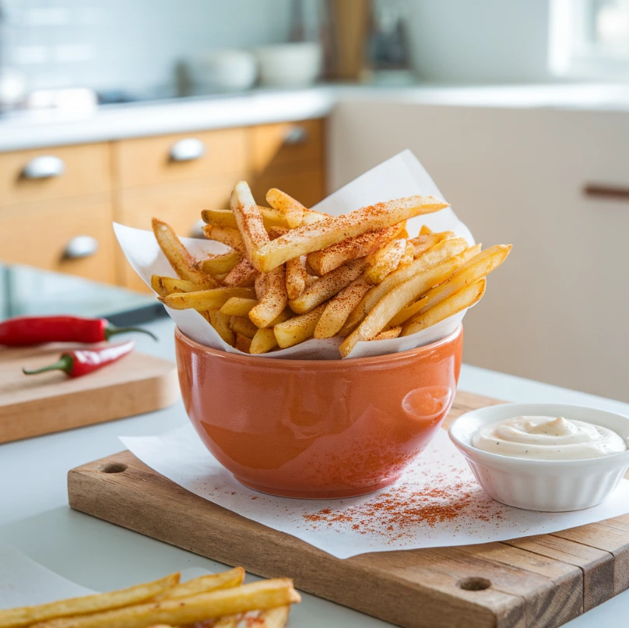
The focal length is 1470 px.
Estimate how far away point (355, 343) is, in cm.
63.5
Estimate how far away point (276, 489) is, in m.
0.68
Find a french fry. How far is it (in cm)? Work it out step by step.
Location: (340, 229)
Endpoints: (251, 259), (446, 202)
Size in the image = √((446 − 251)² + (259 − 202)²) = 203 px
Physical size ≈ 9.0 cm
Depth = focal length × physical size ÷ size in the image = 1470 × 9.0 ÷ 203 = 65.2 cm
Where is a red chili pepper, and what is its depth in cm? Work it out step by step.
Location: (87, 359)
Endpoints: (25, 374), (135, 345)
Size in the image = √((135 − 25)² + (374 − 345)²) = 114 px
Physical size ≈ 6.4 cm
Depth = focal length × physical size ÷ size in the image = 1470 × 6.4 ÷ 114 = 82.5 cm
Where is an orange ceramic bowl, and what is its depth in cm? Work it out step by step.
Location: (318, 415)
Endpoints: (189, 415), (448, 408)
Size in the image = √((448 − 189)² + (415 − 408)²) = 259 px
Physical size ≈ 11.6 cm
Depth = focal length × physical size ÷ size in the image = 1470 × 11.6 ÷ 259 = 65.8 cm
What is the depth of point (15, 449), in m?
0.77
